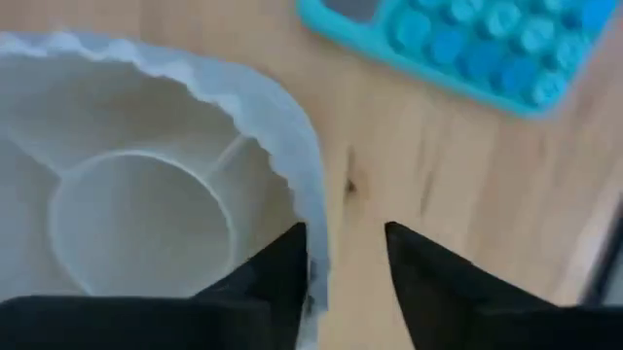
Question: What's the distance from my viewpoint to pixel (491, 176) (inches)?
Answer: around 8.4 inches

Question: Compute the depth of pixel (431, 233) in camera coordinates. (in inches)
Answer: around 8.9 inches

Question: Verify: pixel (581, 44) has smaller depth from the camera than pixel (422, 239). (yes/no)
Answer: no

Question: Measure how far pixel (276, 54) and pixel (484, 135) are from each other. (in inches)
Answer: around 5.6 inches

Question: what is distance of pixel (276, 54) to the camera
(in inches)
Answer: around 7.4 inches

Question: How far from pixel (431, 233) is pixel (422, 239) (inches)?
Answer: around 6.0 inches

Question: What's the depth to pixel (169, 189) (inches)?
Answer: around 8.4 inches

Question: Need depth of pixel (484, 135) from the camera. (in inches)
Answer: around 8.1 inches

